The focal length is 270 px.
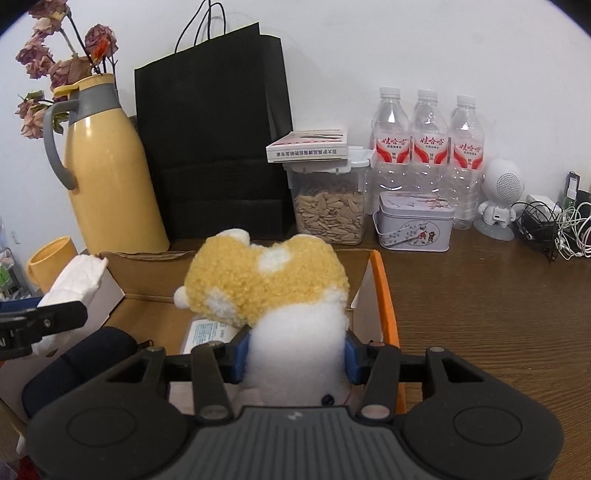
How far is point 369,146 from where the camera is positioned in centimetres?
42.2

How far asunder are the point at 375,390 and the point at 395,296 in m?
0.24

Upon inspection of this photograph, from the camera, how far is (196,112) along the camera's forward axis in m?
0.34

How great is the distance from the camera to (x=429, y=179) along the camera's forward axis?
1.232ft

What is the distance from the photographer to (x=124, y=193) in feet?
1.04

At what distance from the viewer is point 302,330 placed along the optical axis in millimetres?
114

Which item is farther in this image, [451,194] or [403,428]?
[451,194]

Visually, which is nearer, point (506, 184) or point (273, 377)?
point (273, 377)

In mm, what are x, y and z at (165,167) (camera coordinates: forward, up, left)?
(407, 168, 222)

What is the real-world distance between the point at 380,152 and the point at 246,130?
199mm

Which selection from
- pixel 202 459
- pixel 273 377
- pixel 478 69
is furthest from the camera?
pixel 478 69

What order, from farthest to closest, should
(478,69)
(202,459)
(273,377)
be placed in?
(478,69) > (273,377) > (202,459)

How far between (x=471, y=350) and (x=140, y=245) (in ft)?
1.42

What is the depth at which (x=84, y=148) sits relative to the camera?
259mm

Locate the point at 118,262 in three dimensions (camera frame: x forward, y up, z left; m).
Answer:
(0.283, 0.004, 0.215)

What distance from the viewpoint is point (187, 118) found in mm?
355

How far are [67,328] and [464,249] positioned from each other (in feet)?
1.50

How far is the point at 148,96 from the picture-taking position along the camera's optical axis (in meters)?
0.34

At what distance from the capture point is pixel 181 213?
1.435ft

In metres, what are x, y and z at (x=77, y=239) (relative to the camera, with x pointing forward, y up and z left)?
(0.730, 0.092, 0.763)

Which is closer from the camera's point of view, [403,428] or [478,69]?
[403,428]

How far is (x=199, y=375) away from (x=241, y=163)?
349 millimetres

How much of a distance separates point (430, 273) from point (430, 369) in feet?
0.89
